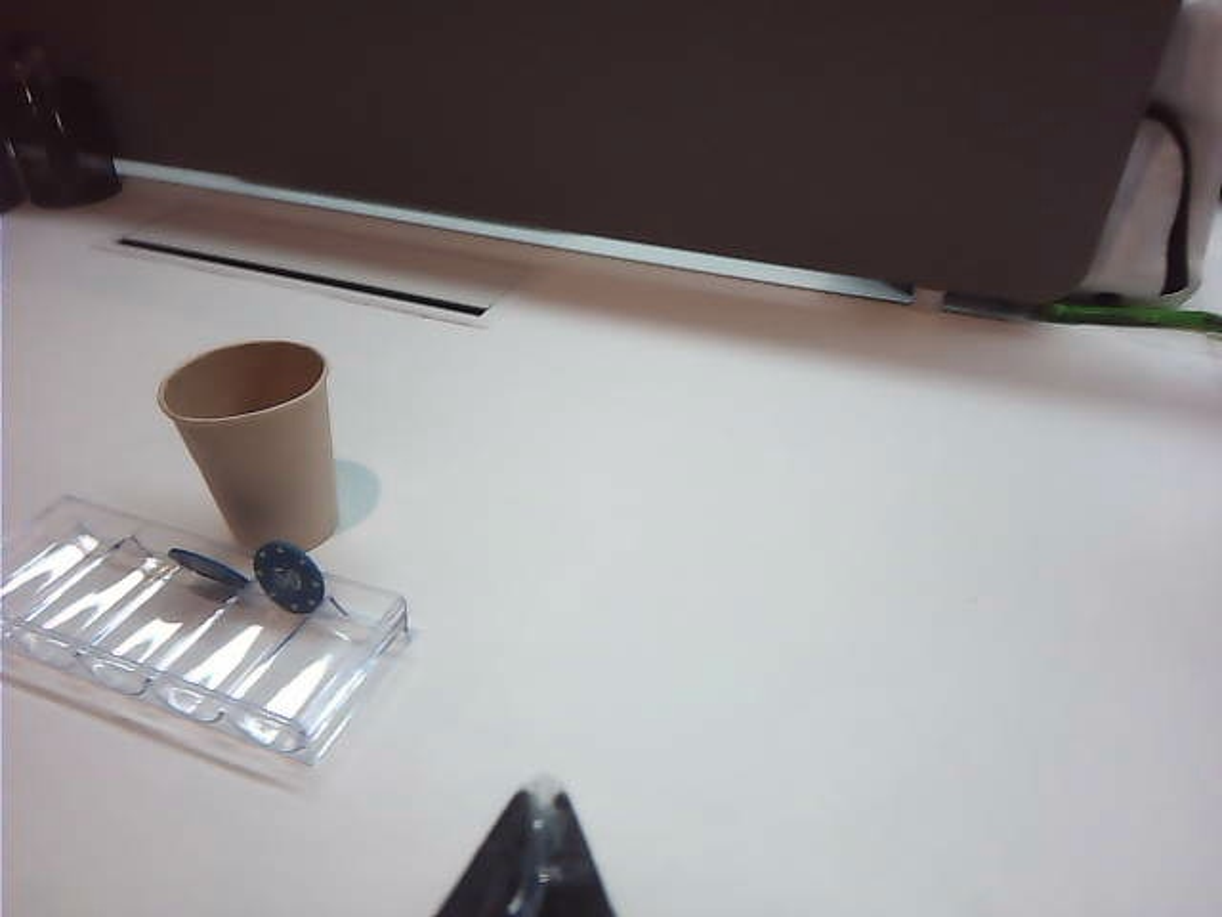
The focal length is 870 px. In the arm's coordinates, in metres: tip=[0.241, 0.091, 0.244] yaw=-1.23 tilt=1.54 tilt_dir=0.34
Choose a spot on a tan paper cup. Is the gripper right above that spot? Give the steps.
Tan paper cup: at (264, 478)
Going straight down, the gripper lands: below the image
Offset right in the image ≈ -0.172 m
Offset up in the image ≈ 0.289 m
Image right, in the arm's axes = (cos(yaw), sin(yaw)) = (cos(-1.23), sin(-1.23)) = (0.334, -0.942)
Image up, in the arm's axes = (-sin(yaw), cos(yaw)) = (0.942, 0.334)
Move = offset right * image right + offset up * image up = -0.172 * (0.334, -0.942) + 0.289 * (0.942, 0.334) = (0.215, 0.259) m
Target = tip + move = (0.241, 0.091) + (0.215, 0.259) = (0.456, 0.350) m
Distance to move = sqrt(0.215^2 + 0.259^2) = 0.337 m
Lined up (within 0.02 m)? 0.337 >= 0.02, so no
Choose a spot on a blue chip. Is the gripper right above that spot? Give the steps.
Blue chip: at (291, 577)
Going straight down, the gripper lands: below the image
Offset right in the image ≈ -0.149 m
Offset up in the image ≈ 0.245 m
Image right, in the arm's axes = (cos(yaw), sin(yaw)) = (cos(-1.23), sin(-1.23)) = (0.334, -0.942)
Image up, in the arm's axes = (-sin(yaw), cos(yaw)) = (0.942, 0.334)
Move = offset right * image right + offset up * image up = -0.149 * (0.334, -0.942) + 0.245 * (0.942, 0.334) = (0.181, 0.222) m
Target = tip + move = (0.241, 0.091) + (0.181, 0.222) = (0.422, 0.313) m
Distance to move = sqrt(0.181^2 + 0.222^2) = 0.286 m
Lined up (within 0.02 m)? 0.286 >= 0.02, so no
